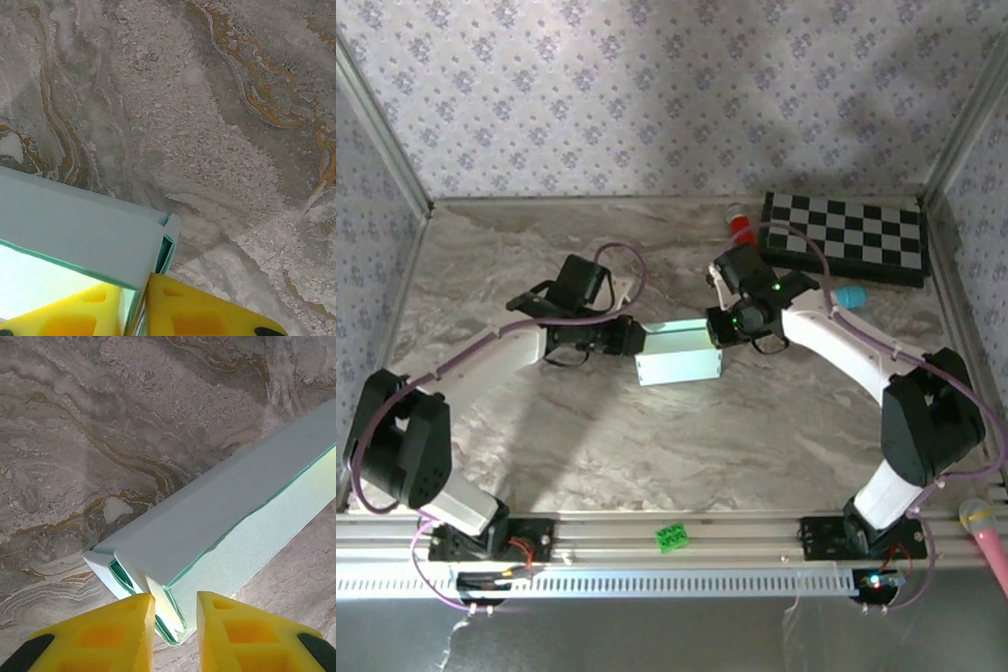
gap between jaw tips and the box near (11, 212)? Reply in plain English.
Answer: Roughly 0.042 m.
